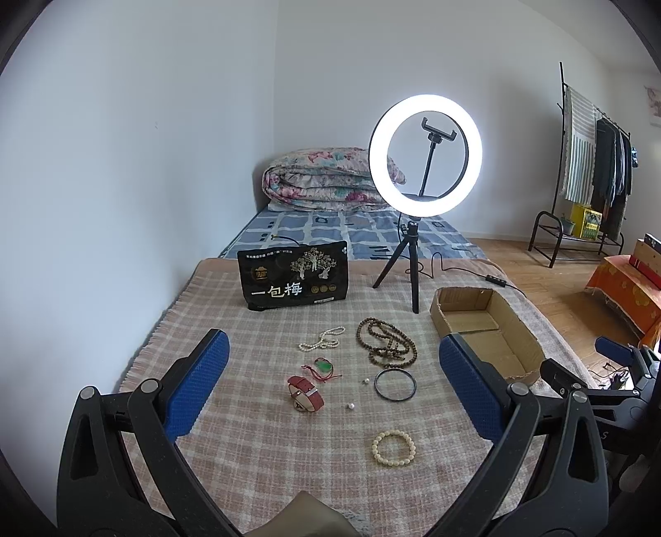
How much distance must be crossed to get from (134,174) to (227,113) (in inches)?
23.00

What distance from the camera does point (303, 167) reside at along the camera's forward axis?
1.220 metres

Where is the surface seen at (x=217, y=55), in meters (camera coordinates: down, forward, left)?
(-0.722, 0.611, 0.403)

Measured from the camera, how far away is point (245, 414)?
0.321m

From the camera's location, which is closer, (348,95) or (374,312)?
(374,312)

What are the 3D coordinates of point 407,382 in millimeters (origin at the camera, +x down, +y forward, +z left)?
(206, 381, -128)

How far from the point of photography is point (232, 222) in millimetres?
992

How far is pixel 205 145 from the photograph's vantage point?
27.26 inches

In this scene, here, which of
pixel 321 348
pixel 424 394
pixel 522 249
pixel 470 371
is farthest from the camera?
pixel 522 249

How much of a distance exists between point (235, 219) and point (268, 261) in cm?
59.5

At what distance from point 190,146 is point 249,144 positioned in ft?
1.909

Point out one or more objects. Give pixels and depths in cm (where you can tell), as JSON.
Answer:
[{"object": "cream bead bracelet", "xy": [393, 447]}, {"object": "plaid blanket", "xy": [256, 463], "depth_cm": 25.1}, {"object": "black snack bag", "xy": [294, 280], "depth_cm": 55.7}, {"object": "dark bangle", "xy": [395, 385]}, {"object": "red watch", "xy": [306, 393], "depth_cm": 31.5}, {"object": "lit ring light", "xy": [426, 153]}]

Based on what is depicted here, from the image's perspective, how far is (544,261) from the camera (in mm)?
1559

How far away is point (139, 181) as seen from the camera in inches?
16.13

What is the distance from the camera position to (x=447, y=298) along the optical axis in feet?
1.761

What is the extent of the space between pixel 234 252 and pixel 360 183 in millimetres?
750

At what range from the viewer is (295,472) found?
0.244 meters

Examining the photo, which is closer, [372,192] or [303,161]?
[303,161]
